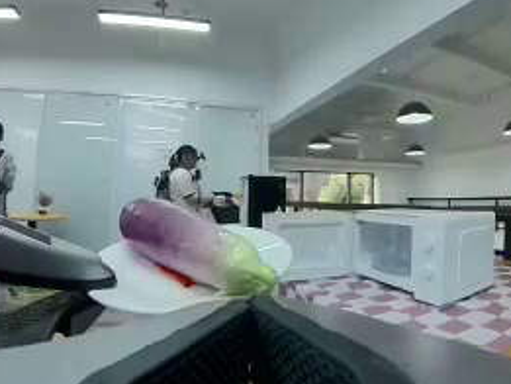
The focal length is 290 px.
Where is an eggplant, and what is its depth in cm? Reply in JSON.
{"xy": [177, 238], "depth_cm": 18.7}
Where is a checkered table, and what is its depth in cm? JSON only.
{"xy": [472, 318], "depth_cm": 57.4}
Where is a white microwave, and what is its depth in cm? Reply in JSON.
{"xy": [427, 251], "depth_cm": 73.7}
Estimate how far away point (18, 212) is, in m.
3.288
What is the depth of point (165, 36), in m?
4.060
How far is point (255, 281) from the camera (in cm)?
14.9
